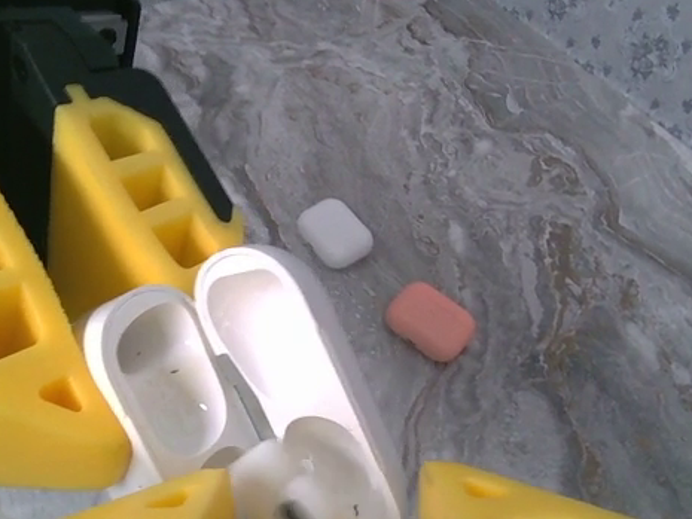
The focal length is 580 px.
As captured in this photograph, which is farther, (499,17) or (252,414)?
(499,17)

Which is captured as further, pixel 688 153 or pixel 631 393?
pixel 688 153

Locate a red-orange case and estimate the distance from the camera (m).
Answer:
(430, 321), 0.409 m

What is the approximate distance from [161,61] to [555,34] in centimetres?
42.8

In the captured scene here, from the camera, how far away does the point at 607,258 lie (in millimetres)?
475

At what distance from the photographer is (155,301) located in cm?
9.4

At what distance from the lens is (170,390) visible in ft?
0.315

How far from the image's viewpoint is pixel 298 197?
1.626ft

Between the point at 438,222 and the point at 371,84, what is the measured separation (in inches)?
7.18

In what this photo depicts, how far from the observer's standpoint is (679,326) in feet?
1.446

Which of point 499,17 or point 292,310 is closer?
point 292,310

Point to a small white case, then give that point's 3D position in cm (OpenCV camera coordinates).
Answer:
[335, 232], at (-0.9, -2.0, 45.1)

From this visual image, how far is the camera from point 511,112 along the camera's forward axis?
22.50 inches

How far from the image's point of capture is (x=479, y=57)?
0.620 meters

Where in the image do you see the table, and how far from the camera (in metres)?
[585, 213], 0.501 metres

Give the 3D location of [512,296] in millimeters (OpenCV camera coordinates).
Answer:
(127, 29, 449)

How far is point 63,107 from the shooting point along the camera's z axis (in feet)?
0.348

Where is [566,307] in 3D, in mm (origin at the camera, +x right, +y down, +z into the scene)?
(166, 36, 446)

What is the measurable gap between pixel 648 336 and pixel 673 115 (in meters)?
0.263

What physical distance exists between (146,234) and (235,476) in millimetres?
46
